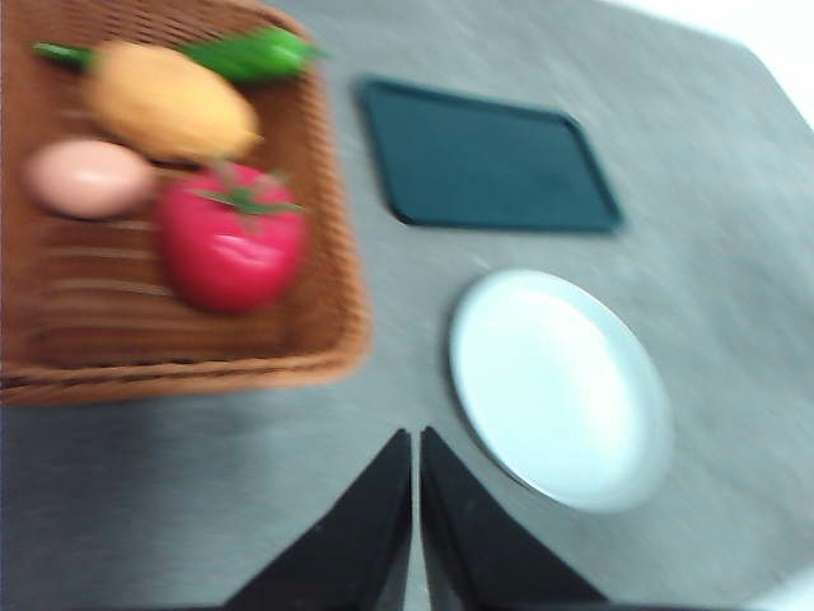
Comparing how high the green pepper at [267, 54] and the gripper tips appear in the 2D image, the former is higher.
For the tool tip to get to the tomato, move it 95 mm to the left, 5 mm up and 188 mm forward.
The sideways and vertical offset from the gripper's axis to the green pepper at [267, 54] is 100 mm to the left and 93 mm up.
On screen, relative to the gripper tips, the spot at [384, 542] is lower.
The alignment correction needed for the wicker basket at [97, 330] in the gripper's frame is 174 mm to the left and 51 mm down.
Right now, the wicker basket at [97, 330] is 258 mm from the gripper tips.
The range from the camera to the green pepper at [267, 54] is 387 mm.
